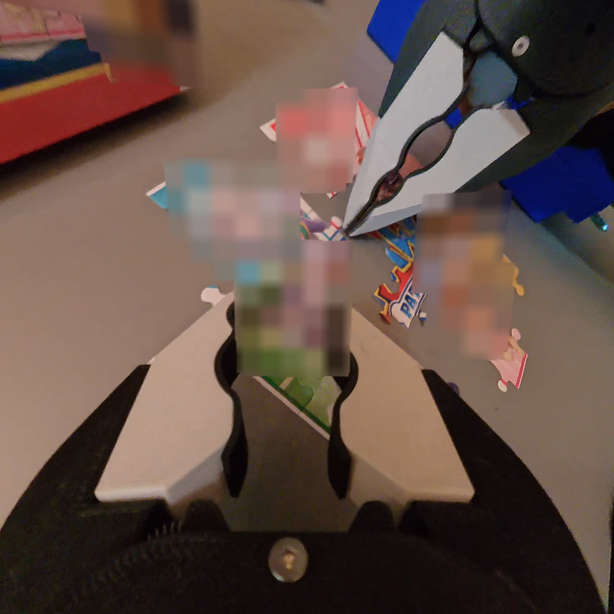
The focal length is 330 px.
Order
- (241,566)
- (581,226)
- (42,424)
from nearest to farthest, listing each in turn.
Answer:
1. (241,566)
2. (42,424)
3. (581,226)

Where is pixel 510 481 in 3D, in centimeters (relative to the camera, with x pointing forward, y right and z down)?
(6.4, 4.0, 3.5)

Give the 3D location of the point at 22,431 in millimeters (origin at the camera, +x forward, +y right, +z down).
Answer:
(113, -104, 46)

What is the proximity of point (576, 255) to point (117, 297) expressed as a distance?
1.508 ft

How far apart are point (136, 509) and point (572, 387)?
34.5 cm

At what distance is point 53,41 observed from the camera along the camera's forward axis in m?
0.131

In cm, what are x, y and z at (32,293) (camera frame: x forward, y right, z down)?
(13.3, -11.3, -0.5)

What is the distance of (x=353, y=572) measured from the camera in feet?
0.150

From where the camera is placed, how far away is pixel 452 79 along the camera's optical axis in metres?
0.170

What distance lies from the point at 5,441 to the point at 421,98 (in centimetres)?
23.2

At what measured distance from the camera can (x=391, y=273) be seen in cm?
23.9

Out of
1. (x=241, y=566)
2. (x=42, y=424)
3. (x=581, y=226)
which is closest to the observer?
(x=241, y=566)

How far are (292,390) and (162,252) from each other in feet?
0.314

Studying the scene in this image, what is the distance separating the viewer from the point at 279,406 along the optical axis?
16.2 cm

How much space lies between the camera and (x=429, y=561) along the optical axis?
0.048 metres

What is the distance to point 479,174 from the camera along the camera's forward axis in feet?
0.593

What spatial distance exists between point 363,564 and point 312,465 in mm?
117

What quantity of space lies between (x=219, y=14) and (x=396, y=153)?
191 mm

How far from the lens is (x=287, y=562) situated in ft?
0.161

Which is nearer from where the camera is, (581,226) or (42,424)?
(42,424)

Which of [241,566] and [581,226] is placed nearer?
[241,566]

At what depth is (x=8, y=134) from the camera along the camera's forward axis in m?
0.132
